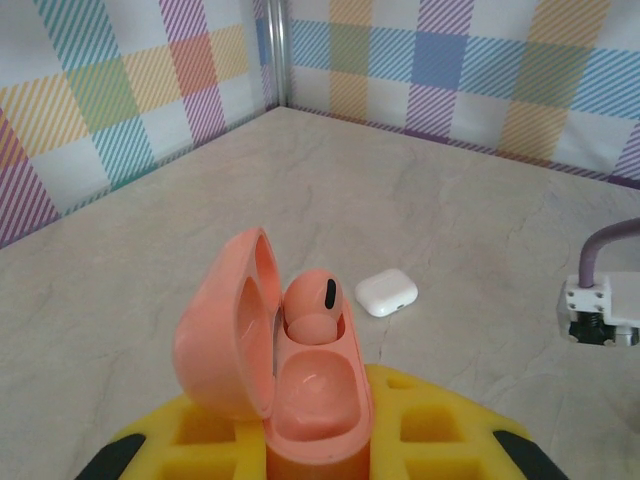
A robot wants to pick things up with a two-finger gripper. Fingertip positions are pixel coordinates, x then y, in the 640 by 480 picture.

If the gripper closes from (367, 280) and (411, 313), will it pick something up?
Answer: Yes

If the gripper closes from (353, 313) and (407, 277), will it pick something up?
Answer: Yes

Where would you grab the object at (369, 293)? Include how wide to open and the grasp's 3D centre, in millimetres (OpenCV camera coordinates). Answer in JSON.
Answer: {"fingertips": [[360, 275], [405, 327]], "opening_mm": 80, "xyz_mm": [68, 59, 399]}

